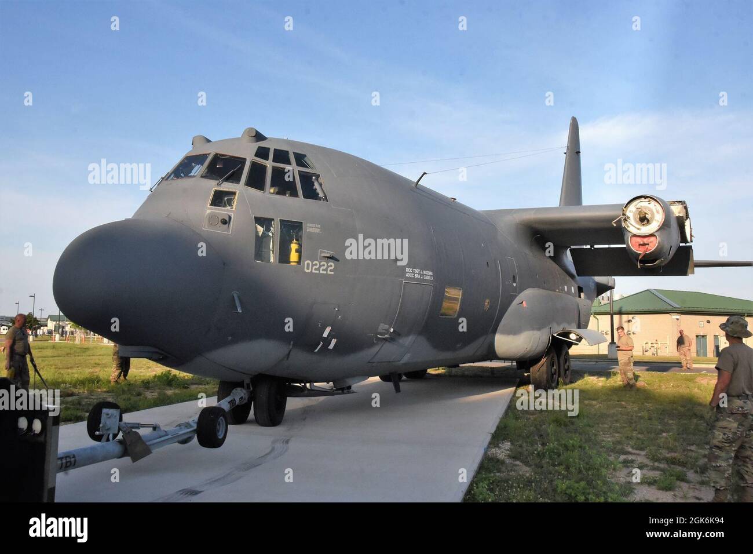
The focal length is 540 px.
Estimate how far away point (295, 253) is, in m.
6.262
